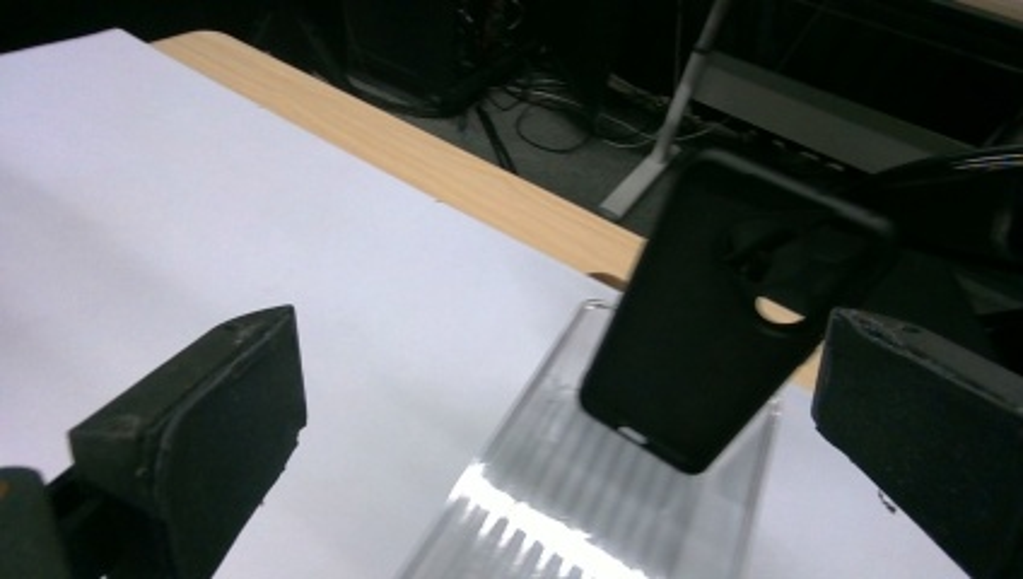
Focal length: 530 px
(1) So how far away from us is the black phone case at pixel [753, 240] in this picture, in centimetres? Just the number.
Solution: 19
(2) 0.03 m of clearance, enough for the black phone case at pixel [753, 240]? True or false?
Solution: False.
